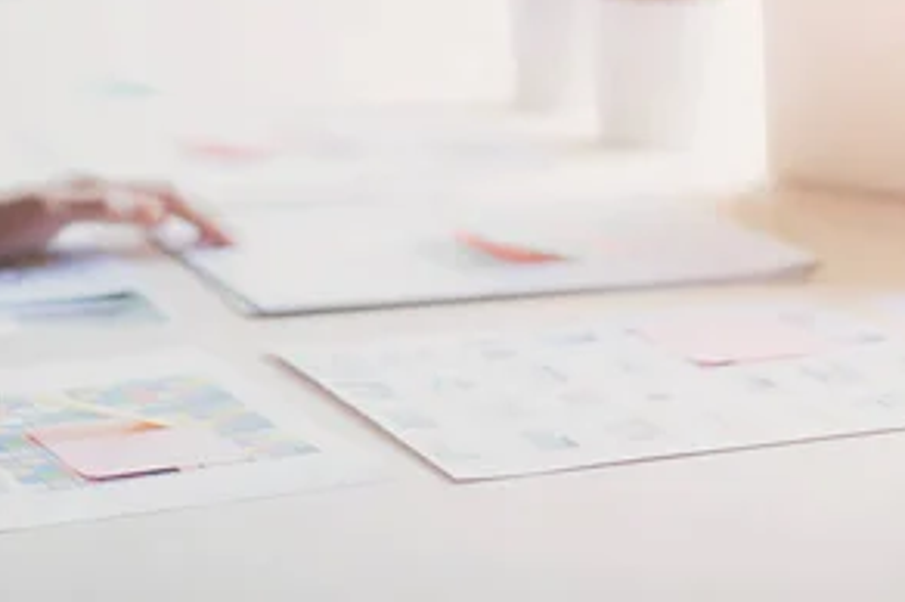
**Question:** Checking: how far is the paper on desk near column 640, row 392 from my camera right now (metres)?
**Answer:** 1.27 meters

**Question:** Work out how far the pink sticky note near column 134, row 448 is from the paper on desk near column 640, row 392. Give it in metres.
**Answer:** 0.21 meters

**Question:** Between the spot at column 829, row 88 and the pink sticky note near column 134, row 448, which is at greater depth?
**Answer:** The spot at column 829, row 88

**Question:** closer one? the spot at column 757, row 442 / the spot at column 646, row 60
**Answer:** The spot at column 757, row 442

**Question:** I'd like the distance from the camera to the spot at column 643, row 66. Give it in metres.
**Answer:** 1.78 meters

**Question:** Work out how far the spot at column 646, row 60 is from the spot at column 757, row 442. Give it in metres.
**Answer:** 0.59 meters

**Question:** I'd like to know the distance between the spot at column 829, row 88 and the spot at column 643, row 66. Give it in metres.
**Answer:** 0.14 meters

